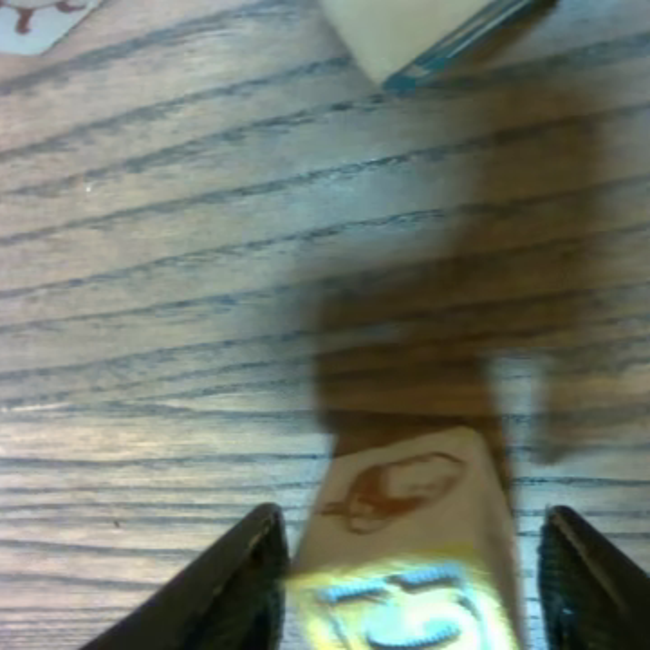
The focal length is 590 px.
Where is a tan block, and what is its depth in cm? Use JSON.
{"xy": [401, 584], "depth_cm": 7.9}
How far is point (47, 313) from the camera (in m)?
0.106
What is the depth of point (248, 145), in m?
0.092
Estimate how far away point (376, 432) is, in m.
0.108
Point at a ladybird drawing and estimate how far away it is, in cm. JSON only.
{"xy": [398, 486], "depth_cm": 9.6}
